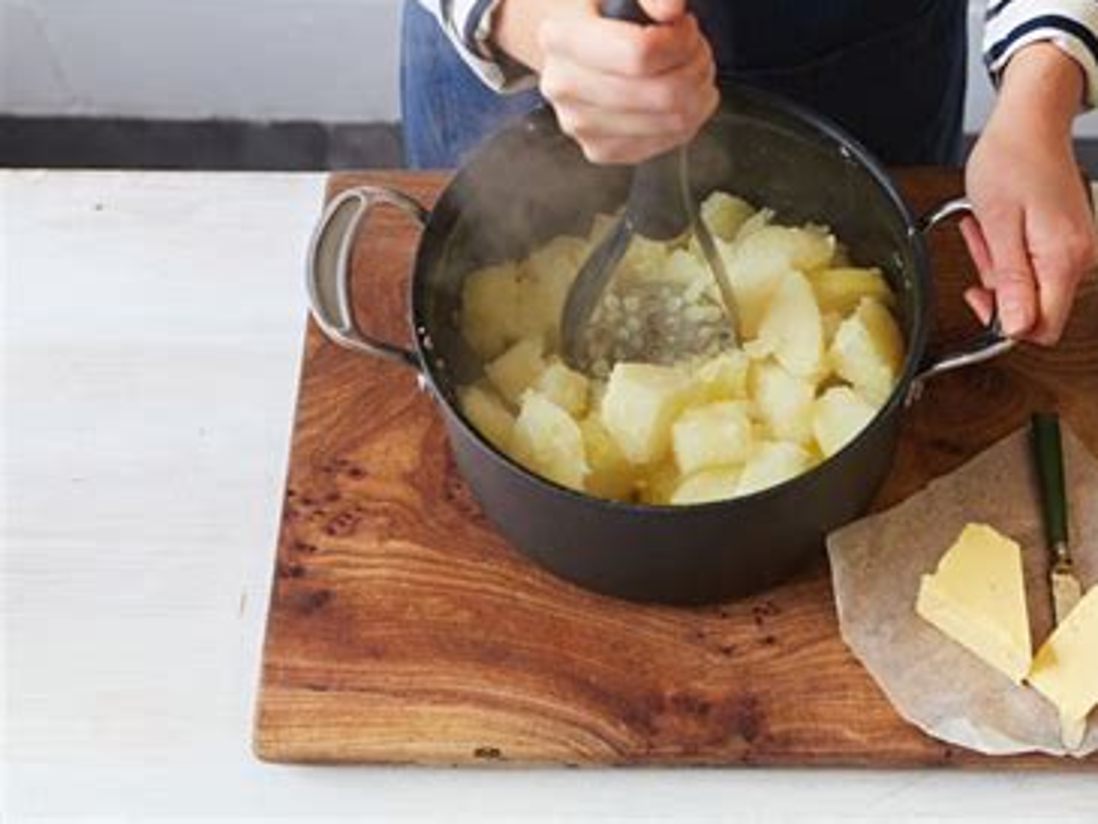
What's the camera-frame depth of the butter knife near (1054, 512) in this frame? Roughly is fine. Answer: The camera is 126 cm from the butter knife near (1054, 512).
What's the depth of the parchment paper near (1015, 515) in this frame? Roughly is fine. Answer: The camera is 127 cm from the parchment paper near (1015, 515).
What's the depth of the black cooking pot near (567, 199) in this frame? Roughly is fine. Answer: The camera is 129 cm from the black cooking pot near (567, 199).
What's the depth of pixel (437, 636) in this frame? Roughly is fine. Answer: The camera is 124 cm from pixel (437, 636).
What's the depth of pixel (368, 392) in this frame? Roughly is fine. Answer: The camera is 132 cm from pixel (368, 392).
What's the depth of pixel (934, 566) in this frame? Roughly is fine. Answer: The camera is 125 cm from pixel (934, 566).
